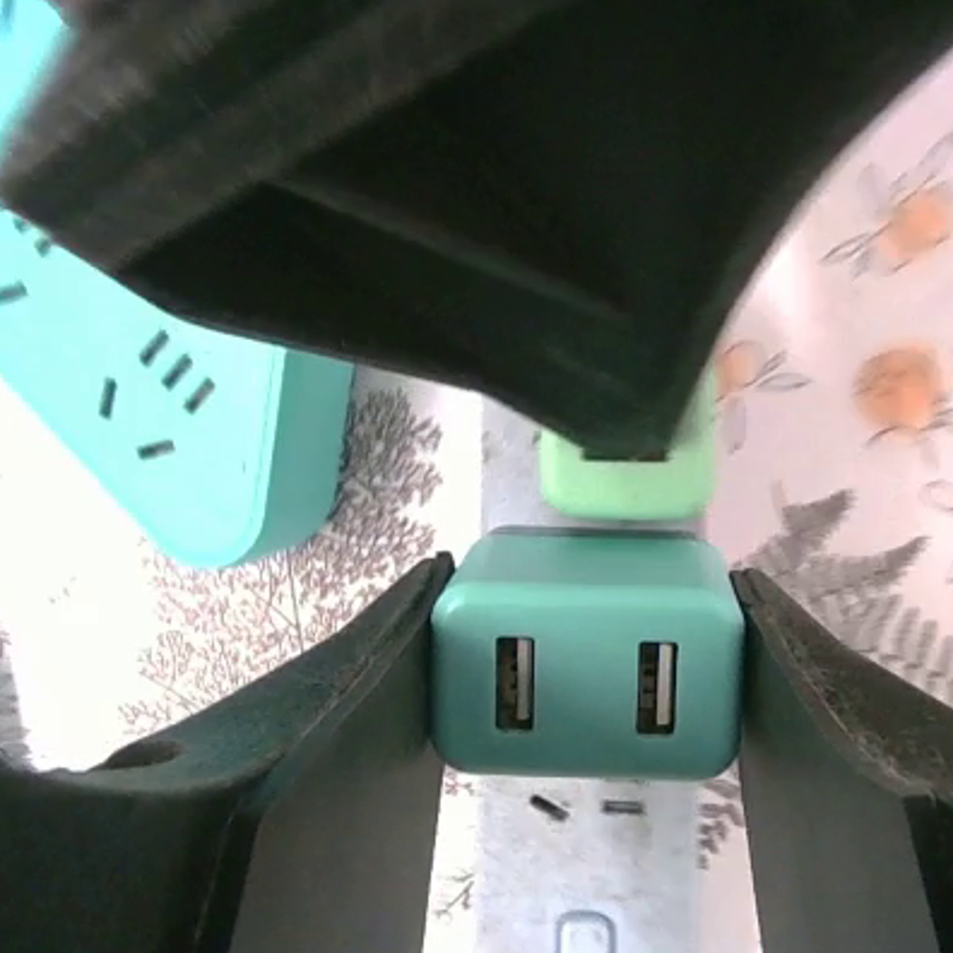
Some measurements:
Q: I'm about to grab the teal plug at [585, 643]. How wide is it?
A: Best guess: 3.8 centimetres.
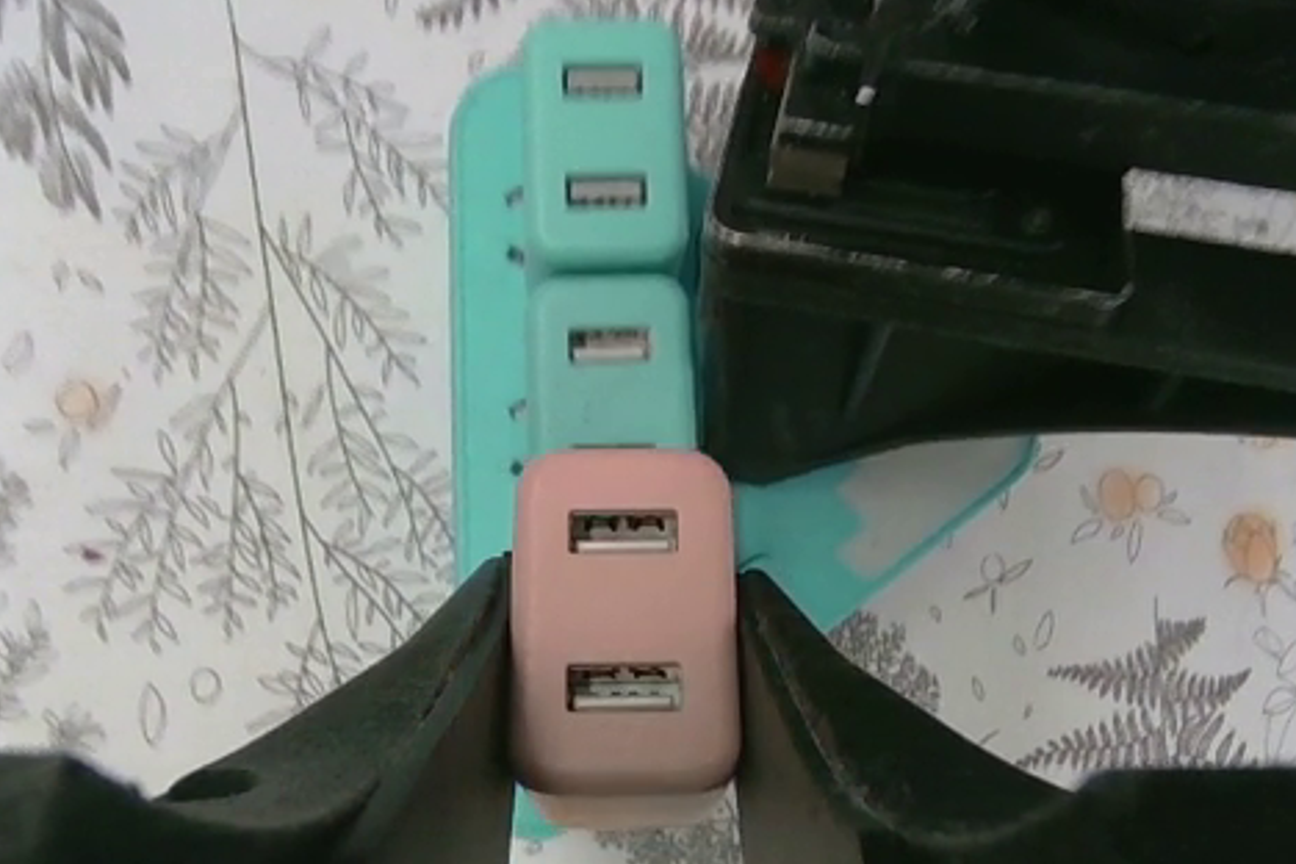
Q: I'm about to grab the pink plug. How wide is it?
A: Best guess: 2.5 centimetres.
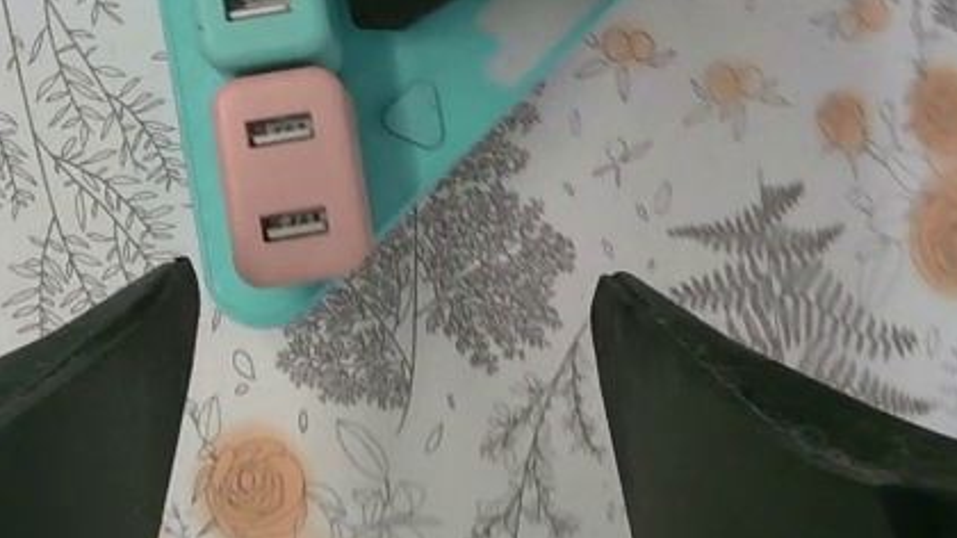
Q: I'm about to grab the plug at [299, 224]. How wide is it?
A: Best guess: 2.6 centimetres.
